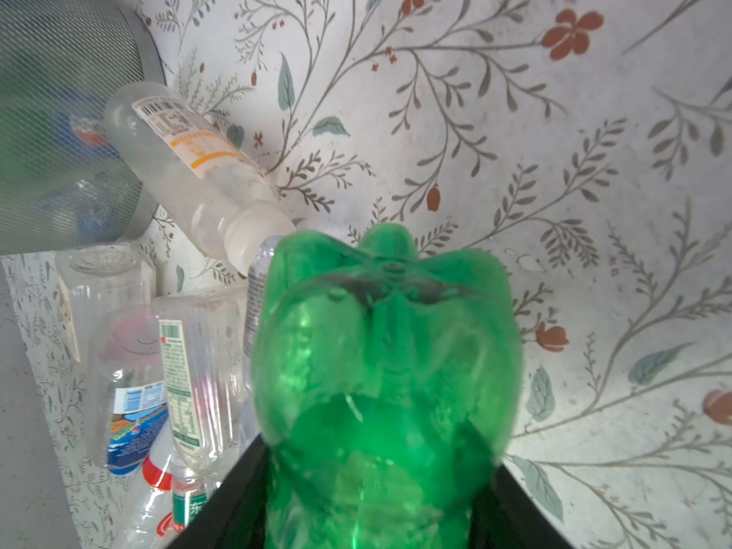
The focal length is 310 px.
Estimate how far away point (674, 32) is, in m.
0.107
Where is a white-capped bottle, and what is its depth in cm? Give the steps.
Location: (219, 199)
Opposite edges: (159, 201), (228, 140)
Size in pixels = sqrt((228 - 159)**2 + (201 - 140)**2) = 92 px
True size ~ 5.3 cm
Distance = focal length * true size / size in pixels = 310 * 5.3 / 92 = 17.9 cm
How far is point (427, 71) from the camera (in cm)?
15.1
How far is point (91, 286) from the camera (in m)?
0.238
